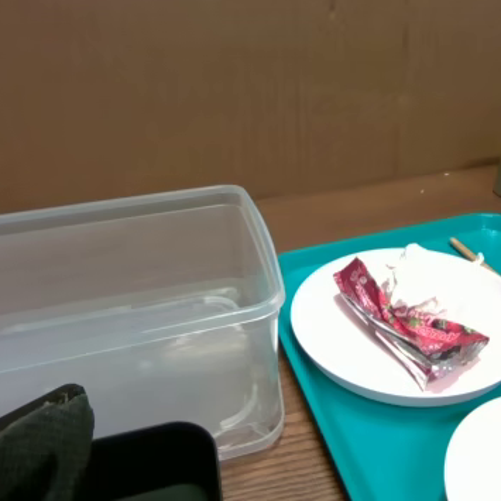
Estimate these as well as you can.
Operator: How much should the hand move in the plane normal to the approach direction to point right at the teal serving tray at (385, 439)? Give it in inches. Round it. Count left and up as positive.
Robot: (-2, -6)
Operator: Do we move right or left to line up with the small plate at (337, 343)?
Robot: right
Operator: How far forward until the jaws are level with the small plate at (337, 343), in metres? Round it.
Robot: 0.21
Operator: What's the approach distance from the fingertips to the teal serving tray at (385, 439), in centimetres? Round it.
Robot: 13
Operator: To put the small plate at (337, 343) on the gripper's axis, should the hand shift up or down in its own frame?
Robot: down
